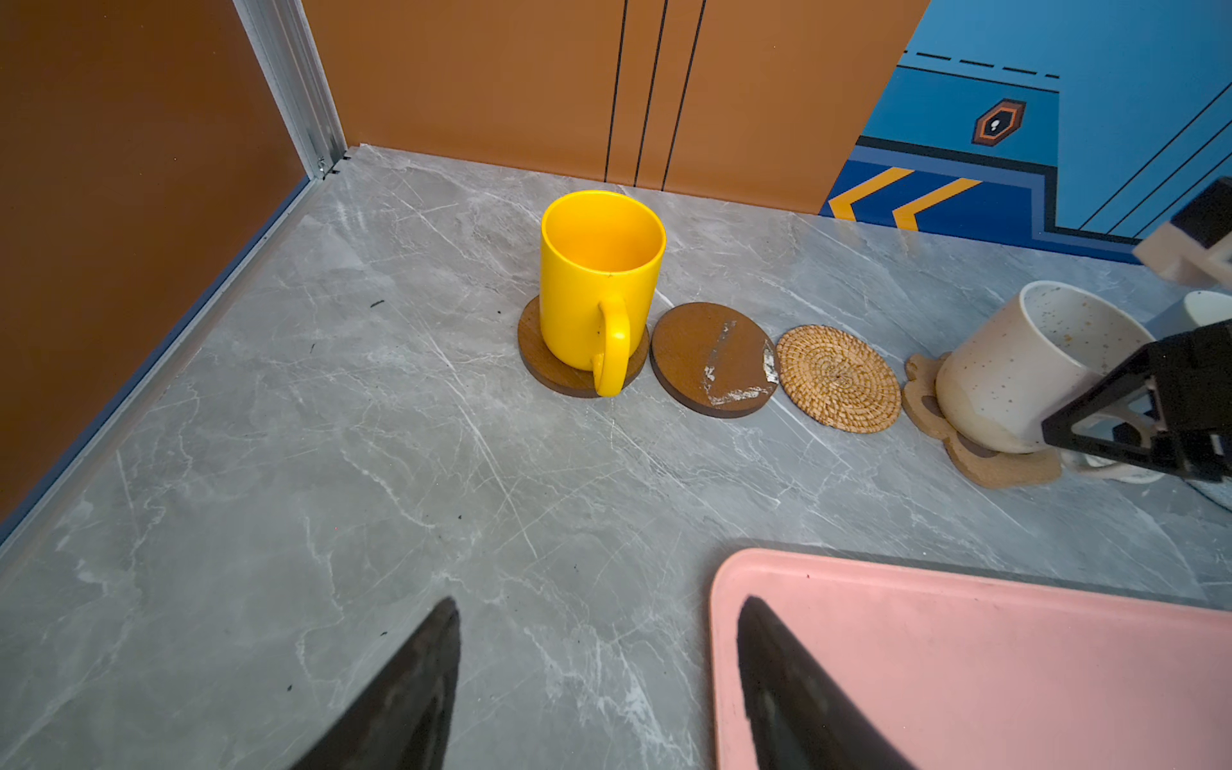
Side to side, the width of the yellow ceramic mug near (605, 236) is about 7.3 centimetres.
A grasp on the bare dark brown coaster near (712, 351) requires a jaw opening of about 10.5 centimetres.
